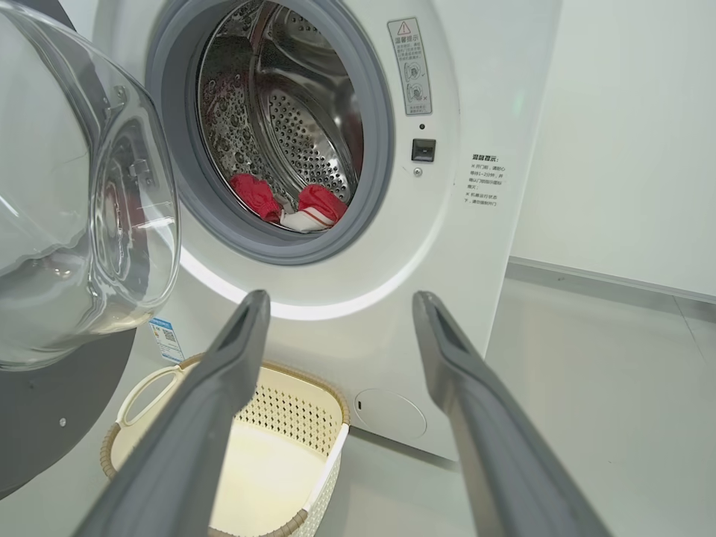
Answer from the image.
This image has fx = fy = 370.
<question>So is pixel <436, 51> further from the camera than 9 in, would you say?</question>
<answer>Yes.</answer>
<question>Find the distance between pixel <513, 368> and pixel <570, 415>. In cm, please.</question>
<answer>11.9 cm.</answer>
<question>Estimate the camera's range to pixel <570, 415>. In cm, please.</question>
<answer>63.6 cm.</answer>
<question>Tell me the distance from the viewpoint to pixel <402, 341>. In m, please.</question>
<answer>0.443 m.</answer>
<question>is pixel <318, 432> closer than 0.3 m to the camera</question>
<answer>No.</answer>
